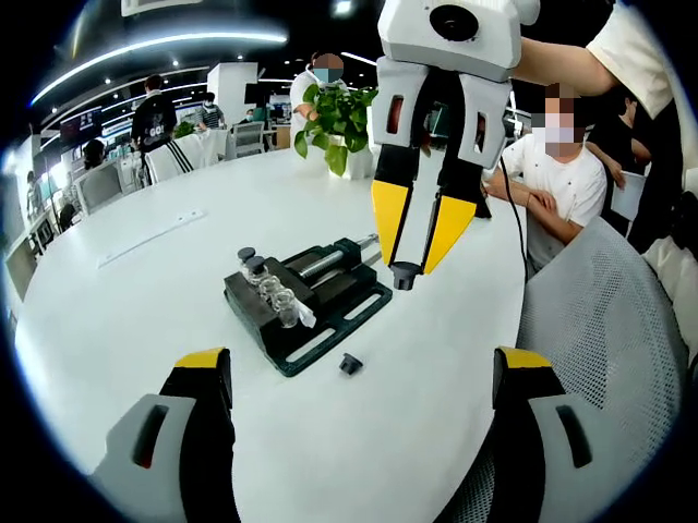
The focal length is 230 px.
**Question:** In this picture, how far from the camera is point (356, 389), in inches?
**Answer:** about 6.6 in

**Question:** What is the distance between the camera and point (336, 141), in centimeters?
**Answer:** about 59.4 cm

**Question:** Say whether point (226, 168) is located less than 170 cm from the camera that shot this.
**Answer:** yes

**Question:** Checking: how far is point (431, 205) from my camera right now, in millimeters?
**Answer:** about 541 mm

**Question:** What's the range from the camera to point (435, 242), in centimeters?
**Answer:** about 12.2 cm

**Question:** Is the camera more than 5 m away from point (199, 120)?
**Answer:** no

